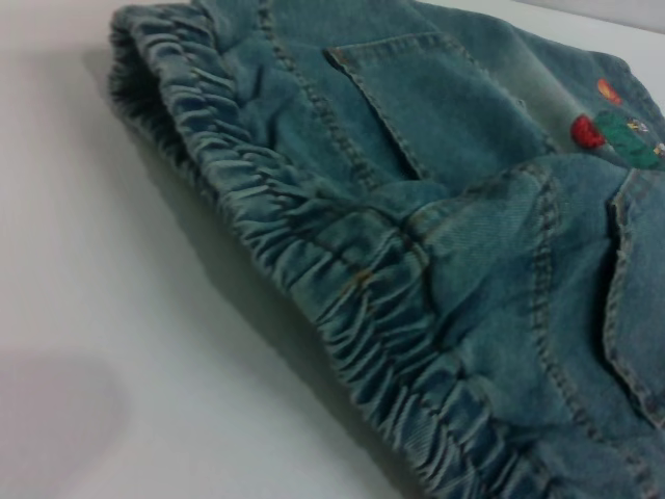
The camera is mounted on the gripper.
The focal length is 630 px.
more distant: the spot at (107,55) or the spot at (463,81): the spot at (463,81)
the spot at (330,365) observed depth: 23.9 centimeters
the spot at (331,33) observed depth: 34.8 centimeters
